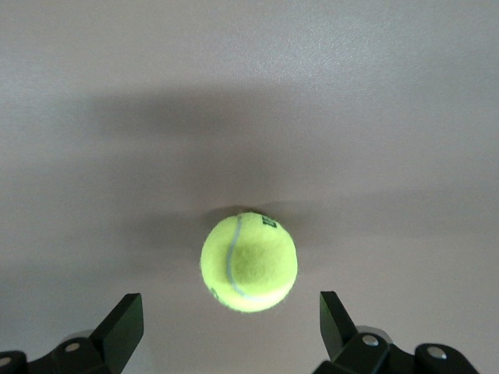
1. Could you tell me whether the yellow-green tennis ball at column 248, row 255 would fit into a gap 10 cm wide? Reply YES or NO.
YES.
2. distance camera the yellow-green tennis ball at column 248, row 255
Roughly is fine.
19 cm.
